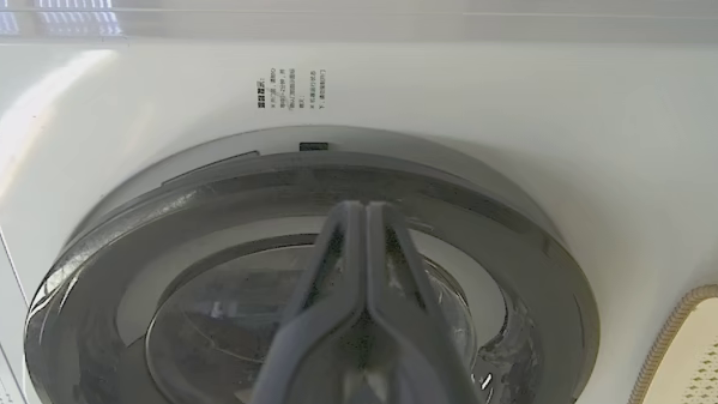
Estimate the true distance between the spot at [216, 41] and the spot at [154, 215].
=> 11.9 cm
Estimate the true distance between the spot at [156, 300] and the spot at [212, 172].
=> 13.6 cm
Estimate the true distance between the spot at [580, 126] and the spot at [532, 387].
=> 24.5 cm
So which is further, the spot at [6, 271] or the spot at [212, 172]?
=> the spot at [6, 271]
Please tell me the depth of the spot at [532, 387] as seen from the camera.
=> 52.6 cm
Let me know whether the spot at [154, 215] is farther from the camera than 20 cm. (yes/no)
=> yes
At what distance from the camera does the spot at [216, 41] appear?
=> 35.1 cm
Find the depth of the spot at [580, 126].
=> 40.0 cm
